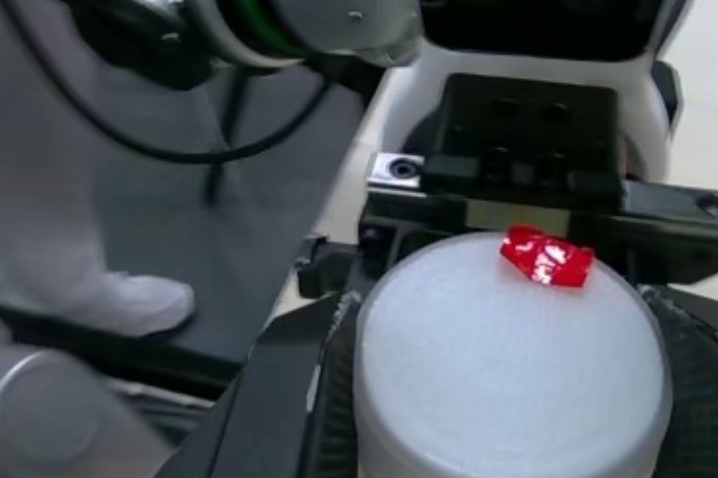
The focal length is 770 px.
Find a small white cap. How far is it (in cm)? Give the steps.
Pixel: (514, 394)
Opposite edges: (357, 412), (667, 412)
Span in pixels = 667 - 357 = 310 px
Real span ~ 3.4 cm
Distance from the camera = focal length * real span / span in pixels = 770 * 3.4 / 310 = 8.4 cm
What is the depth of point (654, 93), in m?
0.151
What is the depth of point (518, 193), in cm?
13.4
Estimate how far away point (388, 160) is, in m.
0.143
